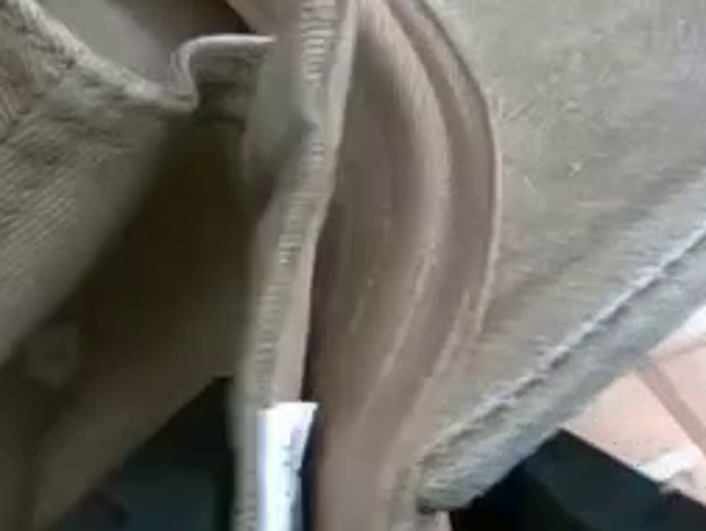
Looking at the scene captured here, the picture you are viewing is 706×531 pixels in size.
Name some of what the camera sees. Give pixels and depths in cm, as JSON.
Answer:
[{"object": "white label", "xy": [272, 484], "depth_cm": 8.3}]

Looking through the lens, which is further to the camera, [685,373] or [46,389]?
[685,373]

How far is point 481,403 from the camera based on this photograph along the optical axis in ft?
0.266

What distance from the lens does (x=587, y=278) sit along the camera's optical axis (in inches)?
3.46

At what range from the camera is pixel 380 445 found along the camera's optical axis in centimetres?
8.3

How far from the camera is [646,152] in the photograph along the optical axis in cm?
10.1

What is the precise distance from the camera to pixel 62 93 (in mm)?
92

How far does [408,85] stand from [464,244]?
22 mm

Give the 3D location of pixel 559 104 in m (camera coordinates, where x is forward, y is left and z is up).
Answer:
(0.109, -0.024, 0.019)

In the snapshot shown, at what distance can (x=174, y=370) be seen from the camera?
0.113 metres

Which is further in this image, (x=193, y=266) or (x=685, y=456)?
(x=685, y=456)

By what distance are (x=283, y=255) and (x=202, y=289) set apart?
0.025m

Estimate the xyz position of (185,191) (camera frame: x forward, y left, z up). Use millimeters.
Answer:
(107, 20, 9)

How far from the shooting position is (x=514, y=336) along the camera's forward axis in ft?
0.279

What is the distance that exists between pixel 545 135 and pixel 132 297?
0.054m

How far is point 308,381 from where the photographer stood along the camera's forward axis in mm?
94

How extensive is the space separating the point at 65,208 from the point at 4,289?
0.040 ft
